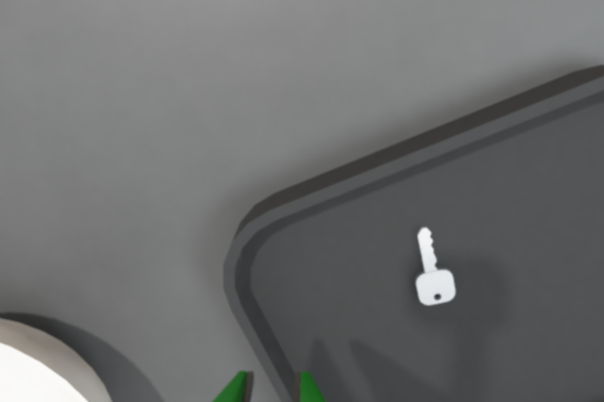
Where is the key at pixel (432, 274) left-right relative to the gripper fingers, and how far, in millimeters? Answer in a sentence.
Measured sideways from the fingers, the position of the key at pixel (432, 274) is 71 millimeters to the right.
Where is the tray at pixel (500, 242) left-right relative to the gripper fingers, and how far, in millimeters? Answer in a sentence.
Measured sideways from the fingers, the position of the tray at pixel (500, 242) is 104 millimeters to the right.
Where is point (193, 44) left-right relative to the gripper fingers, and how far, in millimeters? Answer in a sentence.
Measured sideways from the fingers, the position of point (193, 44) is 41 millimeters to the left.
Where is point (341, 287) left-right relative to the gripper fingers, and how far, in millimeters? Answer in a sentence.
Measured sideways from the fingers, the position of point (341, 287) is 27 millimeters to the right.
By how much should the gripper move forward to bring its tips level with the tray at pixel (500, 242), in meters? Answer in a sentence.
The remaining forward travel before the fingers are even with the tray at pixel (500, 242) is 0.088 meters.
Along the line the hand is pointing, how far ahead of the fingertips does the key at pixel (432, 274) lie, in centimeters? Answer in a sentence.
The remaining forward travel before the fingers are even with the key at pixel (432, 274) is 8.6 centimeters.
